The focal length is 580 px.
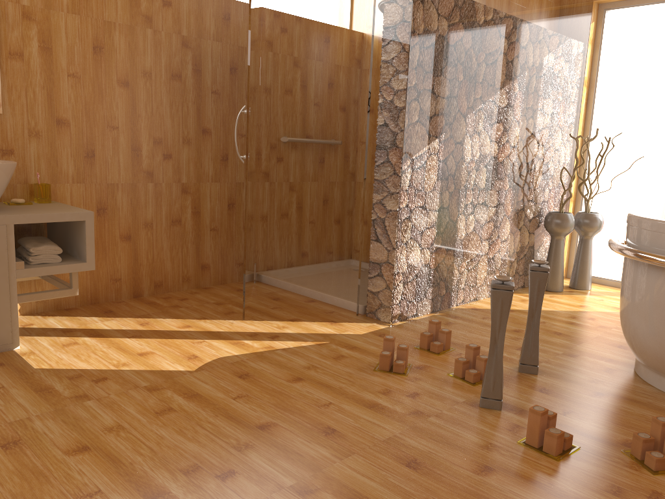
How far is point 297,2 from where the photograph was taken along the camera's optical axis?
3975mm

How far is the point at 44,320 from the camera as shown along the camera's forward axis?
283 cm

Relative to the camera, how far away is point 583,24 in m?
3.98

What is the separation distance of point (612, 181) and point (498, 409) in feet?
9.12

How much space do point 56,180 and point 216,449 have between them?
6.08 feet

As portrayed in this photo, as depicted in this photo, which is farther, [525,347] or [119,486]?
[525,347]

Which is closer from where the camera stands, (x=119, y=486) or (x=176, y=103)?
(x=119, y=486)

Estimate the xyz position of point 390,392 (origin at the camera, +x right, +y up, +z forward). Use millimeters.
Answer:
(219, -540, 2173)

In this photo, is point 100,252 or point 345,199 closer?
point 100,252

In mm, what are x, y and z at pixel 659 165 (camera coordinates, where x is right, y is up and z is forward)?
(2250, 579, 3963)

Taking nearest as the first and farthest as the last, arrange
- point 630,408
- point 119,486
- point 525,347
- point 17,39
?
point 119,486 < point 630,408 < point 525,347 < point 17,39

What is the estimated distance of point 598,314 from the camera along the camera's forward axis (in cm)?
342

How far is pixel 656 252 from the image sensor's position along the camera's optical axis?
7.07 ft

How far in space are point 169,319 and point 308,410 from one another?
121 centimetres

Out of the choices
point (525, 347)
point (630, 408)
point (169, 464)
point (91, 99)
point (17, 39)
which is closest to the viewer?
point (169, 464)

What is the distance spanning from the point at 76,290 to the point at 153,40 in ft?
4.75

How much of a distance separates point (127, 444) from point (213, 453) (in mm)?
265

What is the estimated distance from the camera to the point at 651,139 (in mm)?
3983

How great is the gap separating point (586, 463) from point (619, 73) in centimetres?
329

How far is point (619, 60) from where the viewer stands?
161 inches

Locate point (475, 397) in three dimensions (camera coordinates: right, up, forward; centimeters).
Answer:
(54, -56, 217)

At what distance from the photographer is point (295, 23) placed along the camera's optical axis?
3809 millimetres

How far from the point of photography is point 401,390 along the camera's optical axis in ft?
7.21
